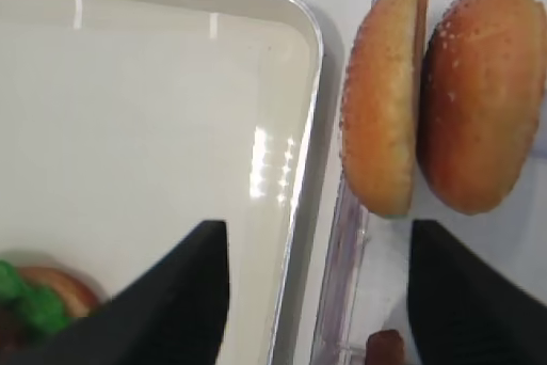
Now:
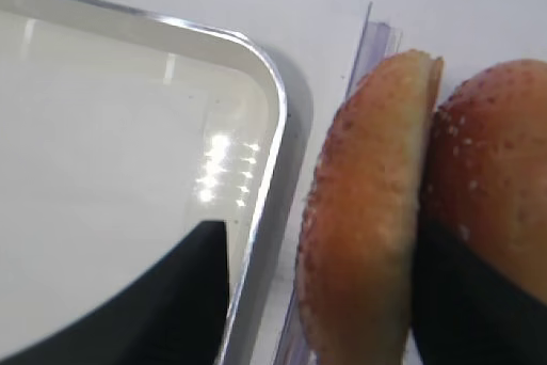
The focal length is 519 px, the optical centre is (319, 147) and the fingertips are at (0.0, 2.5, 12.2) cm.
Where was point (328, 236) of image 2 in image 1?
[358, 100]
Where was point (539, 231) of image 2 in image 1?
[498, 82]
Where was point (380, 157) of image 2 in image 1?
[386, 42]
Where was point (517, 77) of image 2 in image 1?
out of view
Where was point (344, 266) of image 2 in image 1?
[370, 115]
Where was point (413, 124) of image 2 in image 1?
[408, 18]
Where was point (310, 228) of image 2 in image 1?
[346, 102]
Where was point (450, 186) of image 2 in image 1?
[441, 69]
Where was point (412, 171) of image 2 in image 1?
[408, 46]
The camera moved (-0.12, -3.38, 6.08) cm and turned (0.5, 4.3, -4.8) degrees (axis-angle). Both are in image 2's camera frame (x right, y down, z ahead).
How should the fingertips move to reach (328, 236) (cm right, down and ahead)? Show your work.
In image 1: (358, 100)
Lens distortion: small
Without the rotation = (358, 100) rotated by (-0.5, -4.3, 4.8) degrees = (323, 106)
Shift in y = 106 - 236 = -130 px
Pixels from centre = 106 - 147 = -41 px
Depth = (focal length · move down - pixels from centre · move ahead) / shift = (519 · (-3.38) - (-41) · 6.08) / (-130) = (-1754.22 - (-249.28)) / (-130) = -1504.94 / (-130) = 11.6 cm
Right of the camera = (x - centre x) · depth / focal length = (328 - 319) · 11.6 / 519 = 0.2 cm
Down from the camera = (y - centre y) · depth / focal length = (236 - 147) · 11.6 / 519 = 2.0 cm
From the fingertips = (right, down, depth) - fingertips = (0.2, 2.0, 11.6) - (0.0, 2.5, 12.2) = (0.2, -0.5, -0.6) cm
If I closed now, would that point be between the fingertips? yes
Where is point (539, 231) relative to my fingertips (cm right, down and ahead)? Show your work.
In image 1: (498, 82)
Lens distortion: small
Without the rotation = (498, 82) rotated by (-0.5, -4.3, 4.8) degrees = (460, 101)
Shift in y = 101 - 231 = -130 px
Pixels from centre = 101 - 147 = -46 px
Depth = (focal length · move down - pixels from centre · move ahead) / shift = (519 · (-3.38) - (-46) · 6.08) / (-130) = (-1754.22 - (-279.68)) / (-130) = -1474.54 / (-130) = 11.3 cm
Right of the camera = (x - centre x) · depth / focal length = (539 - 319) · 11.3 / 519 = 4.8 cm
Down from the camera = (y - centre y) · depth / focal length = (231 - 147) · 11.3 / 519 = 1.8 cm
From the fingertips = (right, down, depth) - fingertips = (4.8, 1.8, 11.3) - (0.0, 2.5, 12.2) = (4.8, -0.7, -0.9) cm
If I closed now, would that point be between the fingertips? maybe
